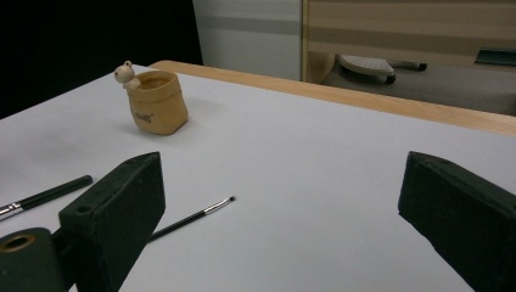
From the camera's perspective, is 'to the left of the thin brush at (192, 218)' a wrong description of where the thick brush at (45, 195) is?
No.
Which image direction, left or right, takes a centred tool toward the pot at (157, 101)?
Left.
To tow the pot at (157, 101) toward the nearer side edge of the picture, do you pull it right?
No.
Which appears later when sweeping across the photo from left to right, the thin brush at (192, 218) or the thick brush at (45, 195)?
The thin brush.
